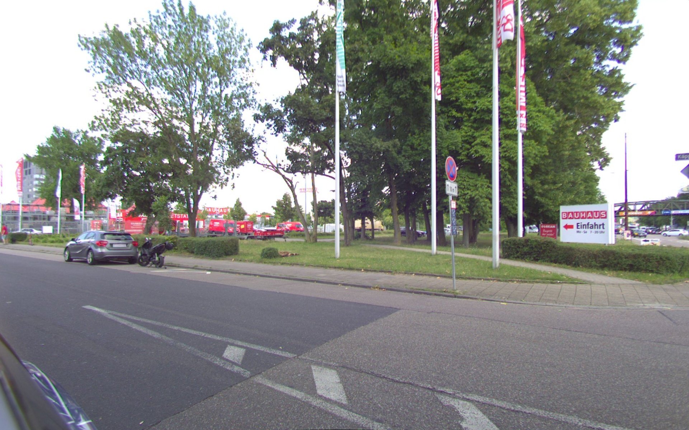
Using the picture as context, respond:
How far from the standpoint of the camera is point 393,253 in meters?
17.8

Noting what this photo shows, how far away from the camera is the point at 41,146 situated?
77660mm

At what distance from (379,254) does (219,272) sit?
319 inches

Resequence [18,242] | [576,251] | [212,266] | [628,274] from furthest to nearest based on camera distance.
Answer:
[18,242] > [212,266] > [576,251] > [628,274]

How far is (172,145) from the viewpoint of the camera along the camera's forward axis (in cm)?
3013

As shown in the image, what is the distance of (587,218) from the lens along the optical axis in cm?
1896

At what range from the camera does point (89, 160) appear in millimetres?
76941

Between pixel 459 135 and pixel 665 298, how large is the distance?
520 inches

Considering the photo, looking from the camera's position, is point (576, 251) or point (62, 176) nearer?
point (576, 251)

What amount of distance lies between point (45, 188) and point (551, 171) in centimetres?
8757

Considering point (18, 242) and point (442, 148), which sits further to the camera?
point (18, 242)

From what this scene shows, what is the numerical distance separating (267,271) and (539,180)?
1833cm

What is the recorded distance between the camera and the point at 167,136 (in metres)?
30.6

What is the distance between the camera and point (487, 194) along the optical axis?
19.2 m

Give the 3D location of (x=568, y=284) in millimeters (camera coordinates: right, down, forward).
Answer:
(5821, 1748, 9086)

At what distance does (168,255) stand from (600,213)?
22.5m

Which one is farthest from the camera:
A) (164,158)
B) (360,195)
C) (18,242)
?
(18,242)

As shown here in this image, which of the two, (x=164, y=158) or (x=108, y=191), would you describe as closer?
(x=164, y=158)

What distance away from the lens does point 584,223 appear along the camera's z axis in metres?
19.1

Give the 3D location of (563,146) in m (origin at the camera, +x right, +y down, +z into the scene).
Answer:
(15.62, -4.60, 24.96)

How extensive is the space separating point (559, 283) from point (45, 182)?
300ft

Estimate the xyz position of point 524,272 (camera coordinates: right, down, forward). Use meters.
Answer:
(5.40, 1.67, 10.44)

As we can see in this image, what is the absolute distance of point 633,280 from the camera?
9.74m
